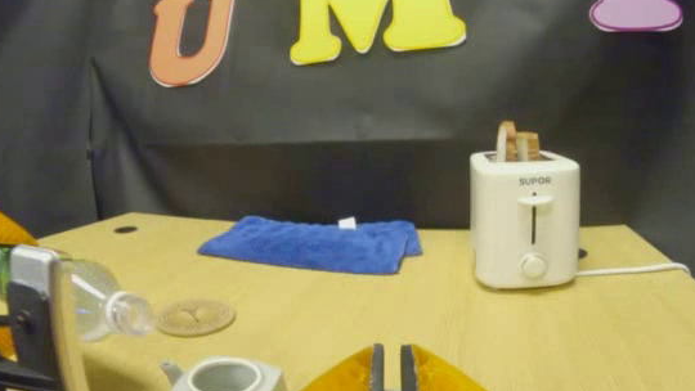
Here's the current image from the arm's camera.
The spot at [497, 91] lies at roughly 59 cm from the camera.
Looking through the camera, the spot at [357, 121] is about 71 cm away.
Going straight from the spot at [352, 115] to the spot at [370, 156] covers 9 cm.
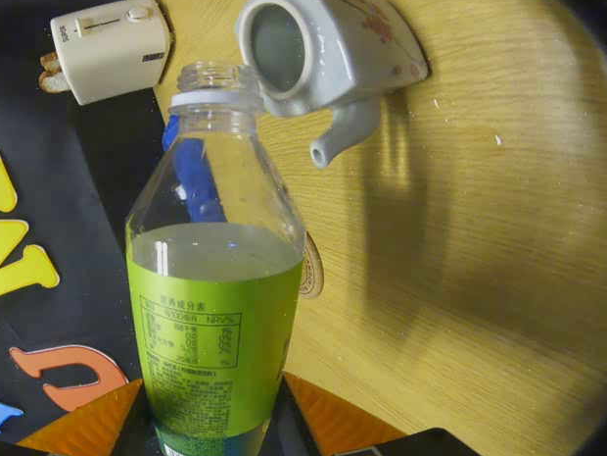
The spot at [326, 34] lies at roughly 9 cm from the camera.
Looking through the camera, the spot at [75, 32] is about 24 cm away.
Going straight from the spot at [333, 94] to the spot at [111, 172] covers 56 cm.
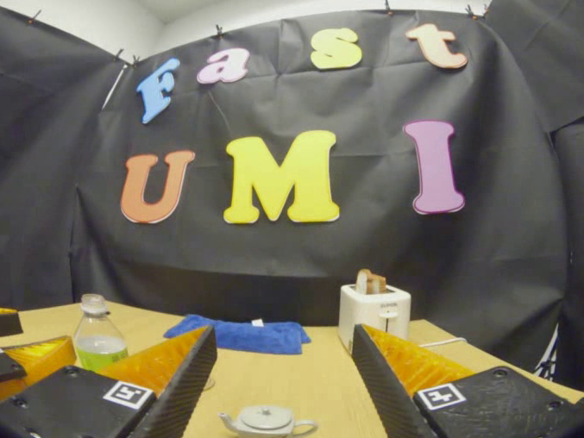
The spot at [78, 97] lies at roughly 94 cm from the camera.
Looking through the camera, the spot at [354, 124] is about 79 cm away.
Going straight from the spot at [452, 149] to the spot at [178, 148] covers 93 cm.
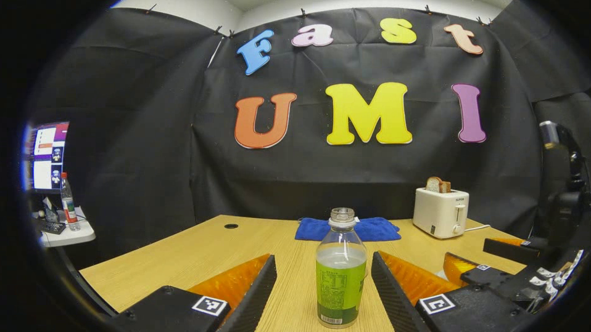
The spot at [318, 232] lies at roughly 59 cm from the camera.
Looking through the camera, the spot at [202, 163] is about 91 cm away.
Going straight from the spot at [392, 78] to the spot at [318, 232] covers 78 cm.
